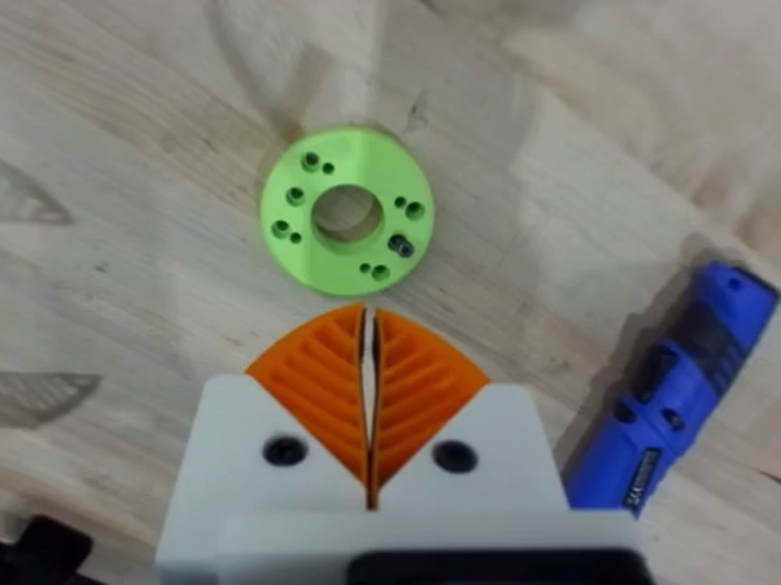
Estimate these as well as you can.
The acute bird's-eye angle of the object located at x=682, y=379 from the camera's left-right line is 67°.
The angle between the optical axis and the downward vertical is 27°.
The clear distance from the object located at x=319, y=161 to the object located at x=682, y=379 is 14.5 cm.
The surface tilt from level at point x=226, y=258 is 0°.
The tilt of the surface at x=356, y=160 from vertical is 86°.
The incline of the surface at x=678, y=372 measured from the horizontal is 26°.
